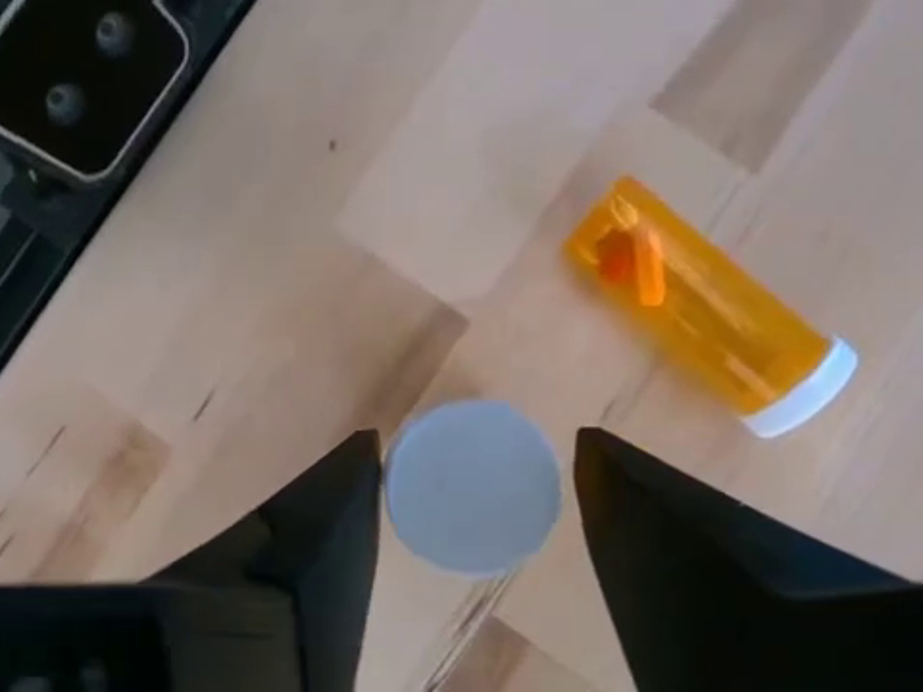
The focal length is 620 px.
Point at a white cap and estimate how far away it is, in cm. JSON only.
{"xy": [816, 391], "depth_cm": 12.6}
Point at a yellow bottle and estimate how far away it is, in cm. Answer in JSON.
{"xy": [777, 368], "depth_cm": 12.8}
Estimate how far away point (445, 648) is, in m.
0.149
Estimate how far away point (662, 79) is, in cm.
15.4
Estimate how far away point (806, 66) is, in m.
0.152
